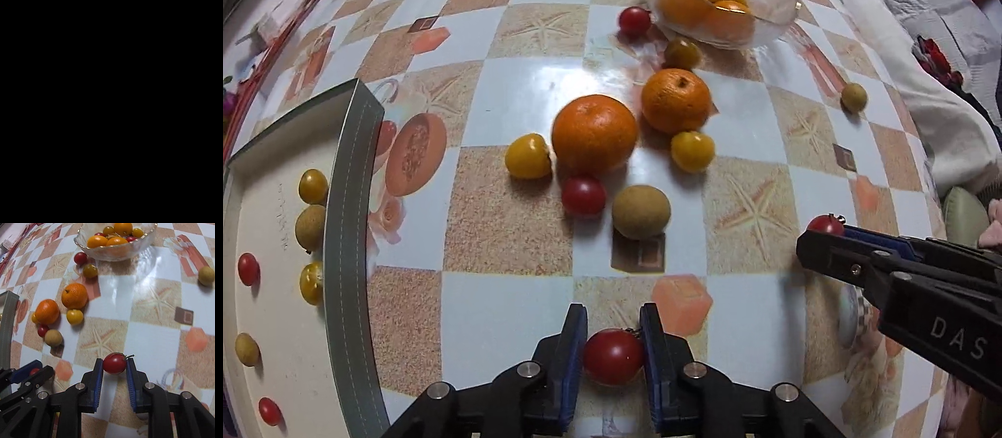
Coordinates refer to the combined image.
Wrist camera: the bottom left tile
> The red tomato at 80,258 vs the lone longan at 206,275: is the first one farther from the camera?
Yep.
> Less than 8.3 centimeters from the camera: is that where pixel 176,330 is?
Nope.
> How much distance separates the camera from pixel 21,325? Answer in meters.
Approx. 0.209 meters.
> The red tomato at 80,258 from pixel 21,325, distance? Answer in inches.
Approx. 6.7 inches.
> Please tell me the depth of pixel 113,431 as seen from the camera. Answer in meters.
Approx. 0.124 meters.
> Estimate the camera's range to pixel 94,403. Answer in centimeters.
Approx. 6.7 centimeters.
